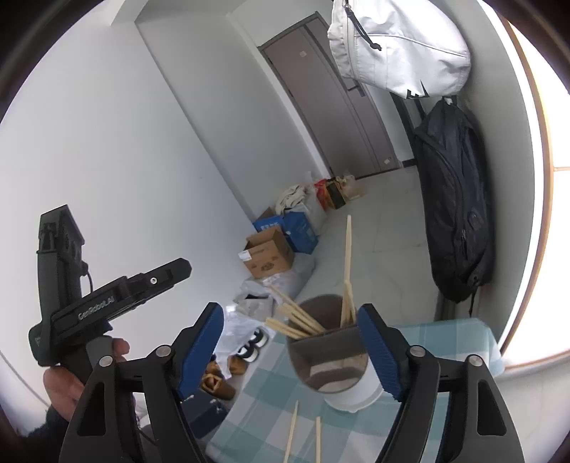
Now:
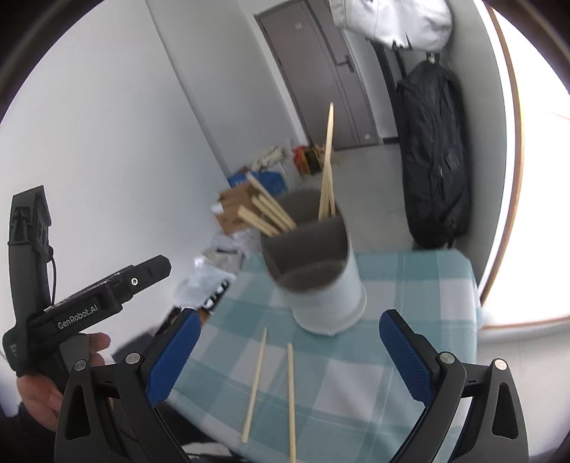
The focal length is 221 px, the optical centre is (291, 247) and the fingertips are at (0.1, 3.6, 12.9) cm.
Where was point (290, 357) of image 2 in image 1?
[318, 428]
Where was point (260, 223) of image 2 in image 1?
[286, 329]
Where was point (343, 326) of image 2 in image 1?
[363, 405]
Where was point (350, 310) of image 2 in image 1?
[369, 394]
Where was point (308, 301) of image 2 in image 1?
[332, 396]
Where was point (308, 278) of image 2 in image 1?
[332, 376]
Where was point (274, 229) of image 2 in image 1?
[299, 332]
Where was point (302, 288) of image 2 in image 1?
[327, 383]
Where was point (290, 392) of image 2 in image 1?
[316, 457]
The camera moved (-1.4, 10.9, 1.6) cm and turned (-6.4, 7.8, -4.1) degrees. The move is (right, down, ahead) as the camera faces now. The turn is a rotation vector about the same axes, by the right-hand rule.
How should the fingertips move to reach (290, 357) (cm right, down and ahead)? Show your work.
Match in image 1: (318, 428)
Lens distortion: too large to triangulate
Depth ≈ 28.5 cm
Right of the camera ≈ -0.2 cm
Down from the camera ≈ 15.6 cm
Offset = (right, down, depth) - fingertips = (-0.2, 15.6, 28.5) - (0.1, 3.6, 12.9) = (-0.3, 12.0, 15.6) cm
Between the fingers? no
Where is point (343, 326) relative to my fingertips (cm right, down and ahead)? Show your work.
Match in image 1: (363, 405)
Lens distortion: too large to triangulate
Depth ≈ 28.0 cm
Right of the camera ≈ 7.1 cm
Down from the camera ≈ 10.7 cm
Offset = (right, down, depth) - fingertips = (7.1, 10.7, 28.0) - (0.1, 3.6, 12.9) = (7.0, 7.1, 15.1) cm
Between the fingers? no
